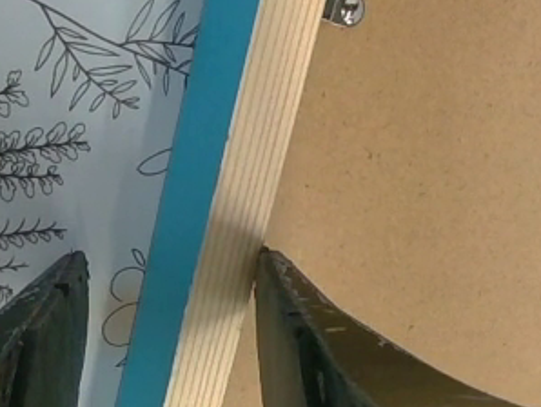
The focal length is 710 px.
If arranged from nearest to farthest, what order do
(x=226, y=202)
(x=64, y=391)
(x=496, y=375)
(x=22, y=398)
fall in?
1. (x=22, y=398)
2. (x=64, y=391)
3. (x=226, y=202)
4. (x=496, y=375)

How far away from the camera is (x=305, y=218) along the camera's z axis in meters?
0.165

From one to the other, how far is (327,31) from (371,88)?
0.018 m

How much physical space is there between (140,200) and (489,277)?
105 mm

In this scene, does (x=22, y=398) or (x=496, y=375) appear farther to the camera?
(x=496, y=375)

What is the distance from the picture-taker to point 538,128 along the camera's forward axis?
0.196 meters

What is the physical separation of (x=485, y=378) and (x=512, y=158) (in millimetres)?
69

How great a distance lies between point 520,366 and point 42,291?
0.163m

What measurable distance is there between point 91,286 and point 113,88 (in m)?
0.044

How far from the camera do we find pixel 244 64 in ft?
0.435

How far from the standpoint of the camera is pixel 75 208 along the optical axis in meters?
0.144

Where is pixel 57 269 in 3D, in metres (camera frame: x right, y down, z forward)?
(-0.040, 0.013, 0.131)

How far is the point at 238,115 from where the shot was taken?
13.5 centimetres

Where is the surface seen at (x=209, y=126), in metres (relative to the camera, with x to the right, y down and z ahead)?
(-0.012, -0.015, 0.140)

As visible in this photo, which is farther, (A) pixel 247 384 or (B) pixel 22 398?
(A) pixel 247 384

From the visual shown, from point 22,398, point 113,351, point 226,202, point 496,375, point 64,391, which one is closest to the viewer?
point 22,398

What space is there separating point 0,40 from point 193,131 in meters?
0.042

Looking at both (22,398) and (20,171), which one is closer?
(22,398)

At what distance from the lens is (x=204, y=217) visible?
0.140 metres

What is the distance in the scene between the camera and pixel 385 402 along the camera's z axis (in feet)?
0.249

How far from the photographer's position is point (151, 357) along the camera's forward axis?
0.152 meters

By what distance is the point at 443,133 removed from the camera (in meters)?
0.179

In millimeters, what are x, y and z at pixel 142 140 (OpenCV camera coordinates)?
(-27, -13, 147)
